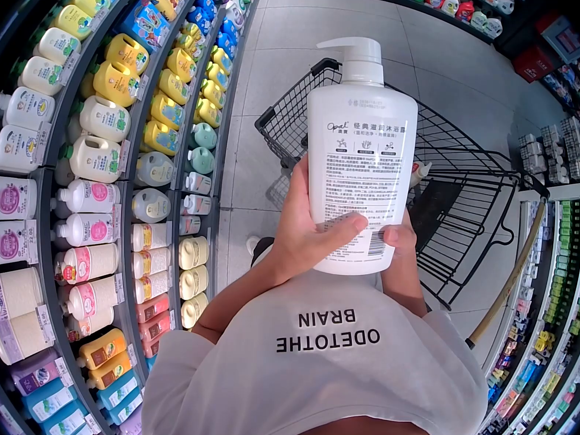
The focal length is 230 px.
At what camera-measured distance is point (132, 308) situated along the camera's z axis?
598mm

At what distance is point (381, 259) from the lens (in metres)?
0.228

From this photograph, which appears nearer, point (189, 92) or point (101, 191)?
point (101, 191)

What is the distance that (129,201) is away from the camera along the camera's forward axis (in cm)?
59.3

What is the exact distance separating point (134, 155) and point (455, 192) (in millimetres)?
1040

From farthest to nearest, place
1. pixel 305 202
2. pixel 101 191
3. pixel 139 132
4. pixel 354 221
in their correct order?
pixel 139 132 → pixel 101 191 → pixel 305 202 → pixel 354 221

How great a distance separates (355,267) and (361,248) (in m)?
0.025

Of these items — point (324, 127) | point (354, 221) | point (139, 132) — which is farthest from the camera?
point (139, 132)

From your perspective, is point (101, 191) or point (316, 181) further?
point (101, 191)

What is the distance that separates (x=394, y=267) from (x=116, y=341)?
2.922 feet

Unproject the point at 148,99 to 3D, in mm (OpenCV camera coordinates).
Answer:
(-498, -425, 605)

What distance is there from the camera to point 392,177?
0.594 feet

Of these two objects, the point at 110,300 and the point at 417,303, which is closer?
the point at 417,303

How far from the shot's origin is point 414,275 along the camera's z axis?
0.959 ft

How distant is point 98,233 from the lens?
0.486 metres

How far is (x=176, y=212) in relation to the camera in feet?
2.987

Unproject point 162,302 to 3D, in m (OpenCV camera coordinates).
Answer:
(-0.579, 0.379, 0.857)

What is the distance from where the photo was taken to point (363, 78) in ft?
0.507

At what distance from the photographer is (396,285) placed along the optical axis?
0.953 ft

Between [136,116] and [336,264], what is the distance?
77.5cm

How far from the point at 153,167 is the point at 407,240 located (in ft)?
2.815

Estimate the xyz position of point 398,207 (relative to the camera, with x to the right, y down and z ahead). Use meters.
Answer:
(0.104, -0.010, 0.199)

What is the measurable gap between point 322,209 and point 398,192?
74mm
